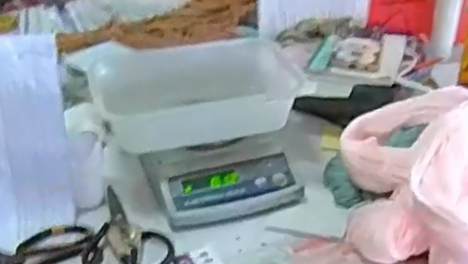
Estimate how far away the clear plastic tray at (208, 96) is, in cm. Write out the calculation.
Endpoints: (95, 107), (303, 77)
True size ≈ 30.7 cm
Size in the image = sqrt((303 - 95)^2 + (107 - 77)^2) = 210 px
Focal length ≈ 650 px
Distance from the camera = focal length * true size / size in the image = 650 * 30.7 / 210 = 95.0 cm
